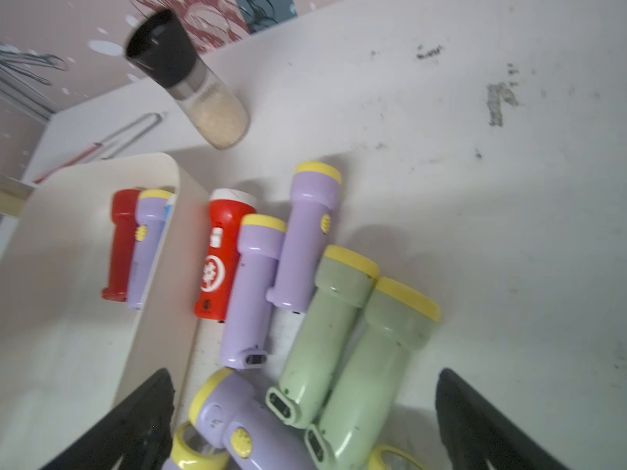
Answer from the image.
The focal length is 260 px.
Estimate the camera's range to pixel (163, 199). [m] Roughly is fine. 0.29 metres
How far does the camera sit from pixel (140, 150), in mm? 405 millimetres
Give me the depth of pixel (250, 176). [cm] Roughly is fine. 31 centimetres
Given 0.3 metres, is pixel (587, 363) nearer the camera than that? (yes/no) Yes
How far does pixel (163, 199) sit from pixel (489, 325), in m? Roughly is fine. 0.32 metres
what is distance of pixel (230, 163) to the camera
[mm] 330 millimetres
